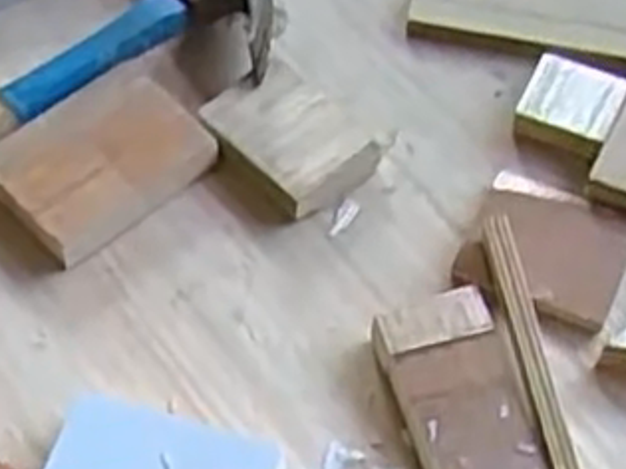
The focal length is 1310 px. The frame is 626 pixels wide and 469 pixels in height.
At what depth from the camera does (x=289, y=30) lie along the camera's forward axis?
61.0 centimetres

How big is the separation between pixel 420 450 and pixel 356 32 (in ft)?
0.723

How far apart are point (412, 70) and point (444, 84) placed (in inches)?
0.65

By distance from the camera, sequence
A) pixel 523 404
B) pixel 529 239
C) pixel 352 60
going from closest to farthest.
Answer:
pixel 523 404
pixel 529 239
pixel 352 60

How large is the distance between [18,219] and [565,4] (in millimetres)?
273

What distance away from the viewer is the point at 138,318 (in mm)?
520

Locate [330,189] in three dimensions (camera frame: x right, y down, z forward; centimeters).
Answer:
(0.7, -1.9, 54.9)

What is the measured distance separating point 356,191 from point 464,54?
0.311ft

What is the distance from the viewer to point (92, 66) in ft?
1.873

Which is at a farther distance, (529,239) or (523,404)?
(529,239)

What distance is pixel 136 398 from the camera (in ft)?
1.613

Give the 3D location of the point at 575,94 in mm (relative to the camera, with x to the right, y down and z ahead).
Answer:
(114, -61, 567)

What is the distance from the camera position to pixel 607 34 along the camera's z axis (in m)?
0.594

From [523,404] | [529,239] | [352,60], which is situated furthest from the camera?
[352,60]

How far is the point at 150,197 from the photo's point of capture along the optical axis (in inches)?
21.84

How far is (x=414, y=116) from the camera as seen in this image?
581 millimetres

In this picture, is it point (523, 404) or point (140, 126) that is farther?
point (140, 126)

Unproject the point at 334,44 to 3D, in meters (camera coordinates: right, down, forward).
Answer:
(0.010, -0.088, 0.606)

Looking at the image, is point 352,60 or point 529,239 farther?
point 352,60

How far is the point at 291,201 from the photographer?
21.27 inches

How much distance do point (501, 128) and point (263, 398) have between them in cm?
16.7

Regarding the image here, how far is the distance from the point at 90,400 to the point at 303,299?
0.096 m

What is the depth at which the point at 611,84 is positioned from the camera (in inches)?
22.39
